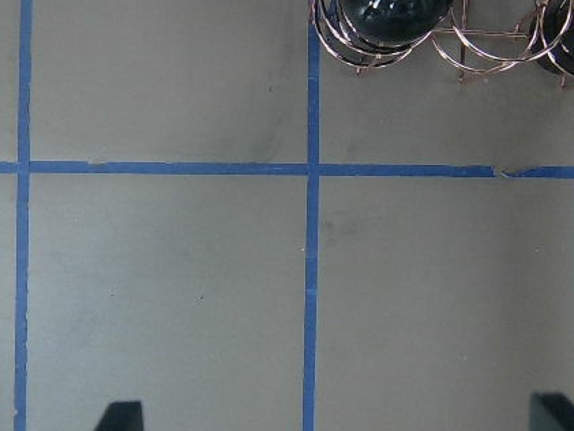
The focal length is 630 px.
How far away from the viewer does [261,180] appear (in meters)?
0.534

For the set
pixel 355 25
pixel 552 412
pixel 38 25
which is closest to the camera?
pixel 552 412

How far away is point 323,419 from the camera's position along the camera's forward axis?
0.550 m

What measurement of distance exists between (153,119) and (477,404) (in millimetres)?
368

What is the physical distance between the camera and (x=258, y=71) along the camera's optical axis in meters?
0.526

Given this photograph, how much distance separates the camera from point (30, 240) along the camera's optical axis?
53.6cm

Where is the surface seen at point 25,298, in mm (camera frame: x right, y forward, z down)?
(-221, 540, 70)

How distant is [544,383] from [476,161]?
7.87 inches

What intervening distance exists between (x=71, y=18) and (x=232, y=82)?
0.145m

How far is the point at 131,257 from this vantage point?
21.17 inches

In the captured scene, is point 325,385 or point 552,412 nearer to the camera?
point 552,412

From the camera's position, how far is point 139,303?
0.541m

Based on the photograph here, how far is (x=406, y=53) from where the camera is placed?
1.582ft

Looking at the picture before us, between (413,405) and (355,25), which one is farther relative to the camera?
(413,405)

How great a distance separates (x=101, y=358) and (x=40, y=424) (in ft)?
0.254

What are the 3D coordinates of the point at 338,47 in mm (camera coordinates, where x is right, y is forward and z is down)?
(41, 491, -133)

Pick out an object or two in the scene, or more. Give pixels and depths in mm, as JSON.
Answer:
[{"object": "basket", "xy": [499, 27], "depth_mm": 523}]

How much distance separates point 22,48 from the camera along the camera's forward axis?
0.523m
